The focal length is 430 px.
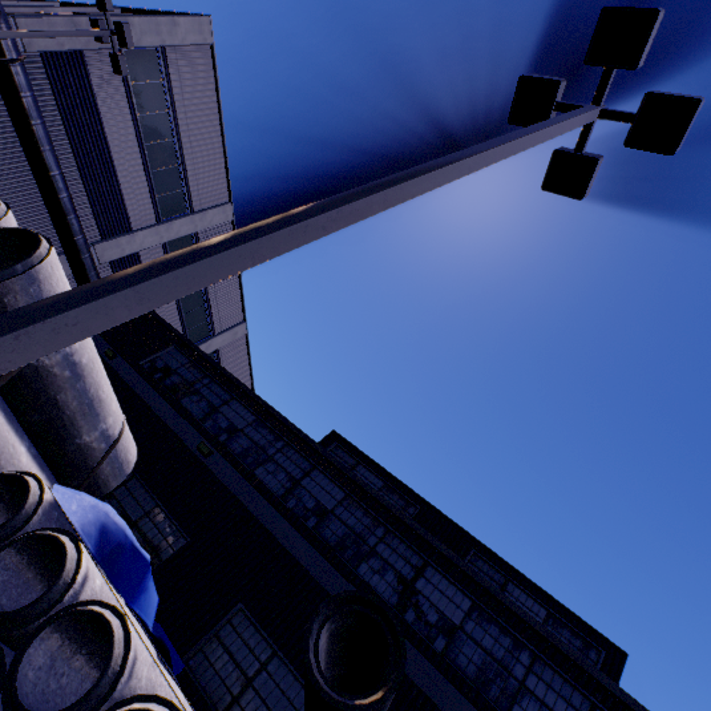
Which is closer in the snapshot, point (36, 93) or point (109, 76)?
point (36, 93)

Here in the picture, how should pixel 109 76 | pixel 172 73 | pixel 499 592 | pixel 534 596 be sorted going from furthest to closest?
pixel 172 73 > pixel 109 76 > pixel 534 596 > pixel 499 592

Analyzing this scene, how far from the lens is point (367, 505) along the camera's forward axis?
11511 mm

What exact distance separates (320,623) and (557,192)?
7203 millimetres

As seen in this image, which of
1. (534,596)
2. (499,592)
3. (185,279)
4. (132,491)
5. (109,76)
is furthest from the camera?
(109,76)

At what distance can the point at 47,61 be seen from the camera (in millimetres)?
14087

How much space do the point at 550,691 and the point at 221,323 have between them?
75.9 ft

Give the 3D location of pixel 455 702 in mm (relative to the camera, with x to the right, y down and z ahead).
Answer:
(1895, 6707, 8551)

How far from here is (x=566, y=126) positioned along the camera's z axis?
5.61 meters

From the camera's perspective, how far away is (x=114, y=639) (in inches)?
154

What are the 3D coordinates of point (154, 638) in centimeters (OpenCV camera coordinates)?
(-339, 475, 708)

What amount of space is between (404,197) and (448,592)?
9.72 m

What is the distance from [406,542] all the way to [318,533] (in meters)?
2.23

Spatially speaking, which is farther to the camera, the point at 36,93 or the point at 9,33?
the point at 36,93

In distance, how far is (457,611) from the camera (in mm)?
9903

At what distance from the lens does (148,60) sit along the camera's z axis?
16.6m

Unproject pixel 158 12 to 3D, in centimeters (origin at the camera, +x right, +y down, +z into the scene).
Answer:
(-936, -1626, 1920)

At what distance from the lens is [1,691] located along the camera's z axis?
3652 mm

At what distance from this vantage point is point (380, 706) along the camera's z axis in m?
4.16

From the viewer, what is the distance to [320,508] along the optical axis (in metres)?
11.5

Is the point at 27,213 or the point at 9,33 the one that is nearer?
the point at 9,33

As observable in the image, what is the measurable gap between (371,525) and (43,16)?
19.3 m

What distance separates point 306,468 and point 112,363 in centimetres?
829
